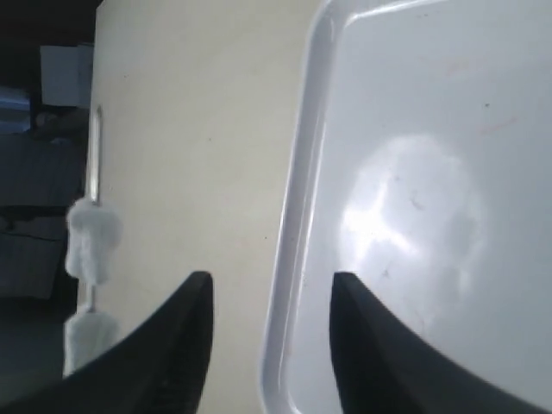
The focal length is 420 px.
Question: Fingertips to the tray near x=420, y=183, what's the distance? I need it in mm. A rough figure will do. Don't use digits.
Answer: ninety-eight millimetres

